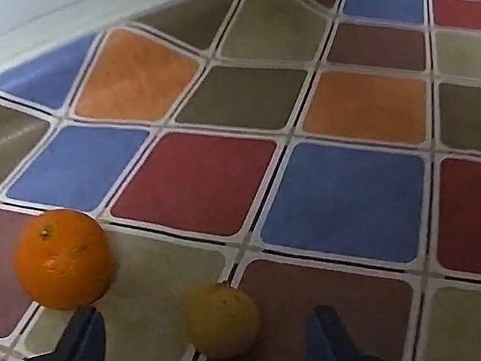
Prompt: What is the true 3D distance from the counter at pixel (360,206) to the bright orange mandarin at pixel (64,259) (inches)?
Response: 5.0

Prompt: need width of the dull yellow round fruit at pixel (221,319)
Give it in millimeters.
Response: 26

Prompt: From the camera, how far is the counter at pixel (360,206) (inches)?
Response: 7.8

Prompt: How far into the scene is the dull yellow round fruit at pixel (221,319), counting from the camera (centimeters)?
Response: 15.0

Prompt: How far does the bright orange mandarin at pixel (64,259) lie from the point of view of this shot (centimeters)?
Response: 17.1

